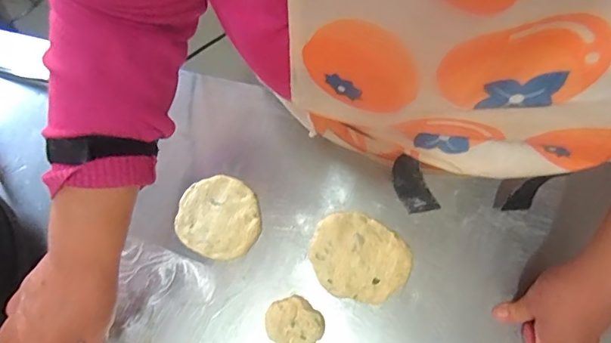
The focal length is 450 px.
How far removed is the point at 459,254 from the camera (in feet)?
1.755

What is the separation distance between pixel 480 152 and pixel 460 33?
0.455 feet

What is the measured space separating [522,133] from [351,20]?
0.431 feet

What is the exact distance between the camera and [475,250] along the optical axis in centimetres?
53.5

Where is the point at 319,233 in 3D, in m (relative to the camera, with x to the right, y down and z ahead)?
(0.017, 0.073, 0.535)

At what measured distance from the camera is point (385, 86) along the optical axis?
25.4 cm

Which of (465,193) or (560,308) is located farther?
(465,193)

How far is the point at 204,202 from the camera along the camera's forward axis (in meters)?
0.544

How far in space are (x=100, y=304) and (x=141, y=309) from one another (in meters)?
0.126

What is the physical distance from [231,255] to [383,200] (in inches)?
7.73

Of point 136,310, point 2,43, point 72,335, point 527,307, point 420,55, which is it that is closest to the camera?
point 420,55

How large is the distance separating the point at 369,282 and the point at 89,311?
11.31 inches

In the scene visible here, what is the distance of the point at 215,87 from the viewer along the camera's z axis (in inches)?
23.79

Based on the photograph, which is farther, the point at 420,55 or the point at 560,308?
the point at 560,308

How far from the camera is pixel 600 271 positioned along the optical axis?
1.294 feet

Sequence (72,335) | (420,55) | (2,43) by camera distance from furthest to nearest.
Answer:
(2,43) → (72,335) → (420,55)

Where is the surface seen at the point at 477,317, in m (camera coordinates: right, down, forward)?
(0.195, 0.166, 0.514)

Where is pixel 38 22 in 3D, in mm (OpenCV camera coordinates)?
(-1007, -564, 1709)

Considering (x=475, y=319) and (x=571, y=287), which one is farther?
(x=475, y=319)

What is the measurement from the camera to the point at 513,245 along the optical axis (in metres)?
0.530

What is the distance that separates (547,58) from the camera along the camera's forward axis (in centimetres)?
21.8

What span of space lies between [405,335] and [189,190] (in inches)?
11.90

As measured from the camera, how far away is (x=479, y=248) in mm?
535
